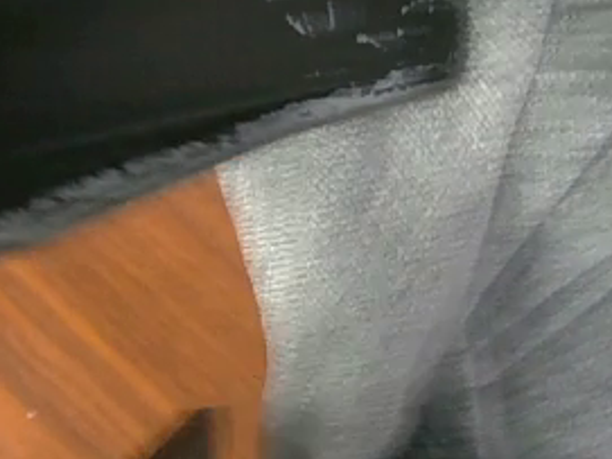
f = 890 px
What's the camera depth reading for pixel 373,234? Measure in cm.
13.4 cm

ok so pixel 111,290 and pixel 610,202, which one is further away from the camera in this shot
pixel 111,290

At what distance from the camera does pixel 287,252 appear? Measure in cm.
14.0 cm

